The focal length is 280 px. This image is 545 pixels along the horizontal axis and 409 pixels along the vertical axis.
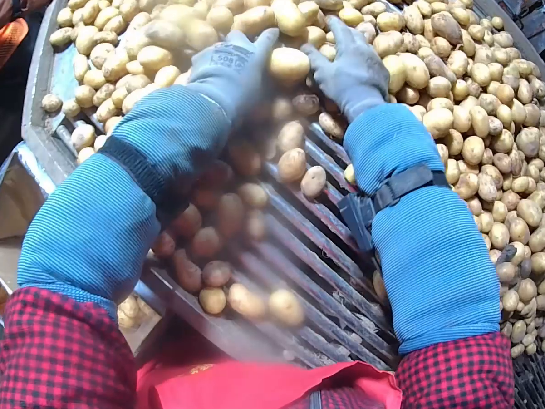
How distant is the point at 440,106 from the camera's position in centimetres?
35.7

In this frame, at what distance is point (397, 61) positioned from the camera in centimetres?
34.5

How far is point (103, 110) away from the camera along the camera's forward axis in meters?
0.362

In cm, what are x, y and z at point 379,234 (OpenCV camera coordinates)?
(10.8, 2.9, 26.8)

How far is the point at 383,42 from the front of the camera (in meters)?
0.336

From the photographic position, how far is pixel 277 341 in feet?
1.296

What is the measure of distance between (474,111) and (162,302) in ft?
1.879

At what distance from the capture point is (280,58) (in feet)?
1.074

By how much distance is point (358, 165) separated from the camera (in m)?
0.295

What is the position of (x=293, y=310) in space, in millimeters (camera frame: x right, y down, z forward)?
(28, 144, 362)

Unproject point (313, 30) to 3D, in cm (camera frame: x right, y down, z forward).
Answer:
(5.8, -25.1, 34.3)

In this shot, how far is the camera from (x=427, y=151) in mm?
254

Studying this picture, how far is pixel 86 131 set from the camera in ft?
1.172
